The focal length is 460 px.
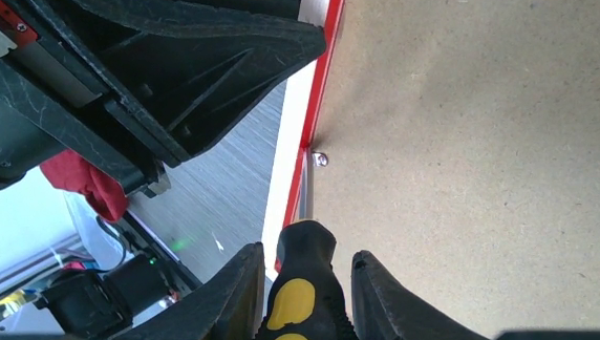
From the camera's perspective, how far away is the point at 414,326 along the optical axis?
0.254 feet

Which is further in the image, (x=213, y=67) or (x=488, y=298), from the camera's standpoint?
(x=488, y=298)

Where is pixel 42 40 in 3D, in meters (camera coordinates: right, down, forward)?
(-0.072, -0.036, 0.131)

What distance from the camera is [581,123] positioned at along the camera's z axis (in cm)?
15.0

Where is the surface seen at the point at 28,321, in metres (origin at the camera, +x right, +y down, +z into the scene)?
(-0.273, 0.153, 0.456)

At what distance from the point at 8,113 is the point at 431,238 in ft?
0.59

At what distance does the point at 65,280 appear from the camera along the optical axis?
486mm

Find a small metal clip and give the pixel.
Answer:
[320, 160]

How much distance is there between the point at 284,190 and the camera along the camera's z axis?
28.6cm

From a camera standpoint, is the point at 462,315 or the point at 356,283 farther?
the point at 462,315

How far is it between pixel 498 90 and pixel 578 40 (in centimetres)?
3.1

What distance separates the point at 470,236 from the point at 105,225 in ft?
1.84

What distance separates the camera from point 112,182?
53.0 centimetres

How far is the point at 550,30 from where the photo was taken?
0.480 feet

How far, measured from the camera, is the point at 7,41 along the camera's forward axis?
0.12 m

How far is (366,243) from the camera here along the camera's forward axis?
259 millimetres

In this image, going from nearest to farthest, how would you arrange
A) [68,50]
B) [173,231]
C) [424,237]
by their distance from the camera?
1. [68,50]
2. [424,237]
3. [173,231]

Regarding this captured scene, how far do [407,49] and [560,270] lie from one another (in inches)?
4.31
